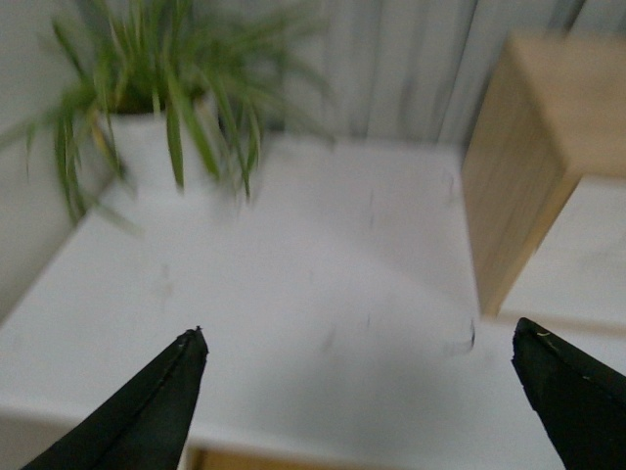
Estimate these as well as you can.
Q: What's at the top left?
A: A leafy green potted plant
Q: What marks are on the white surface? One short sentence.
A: It has a few faint grey smudges and a small dark curved mark near the right side.
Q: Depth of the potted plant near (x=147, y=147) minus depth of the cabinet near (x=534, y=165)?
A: 6.1 inches
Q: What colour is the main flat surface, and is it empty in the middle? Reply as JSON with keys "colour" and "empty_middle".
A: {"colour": "white", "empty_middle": true}
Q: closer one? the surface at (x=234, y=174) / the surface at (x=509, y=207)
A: the surface at (x=509, y=207)
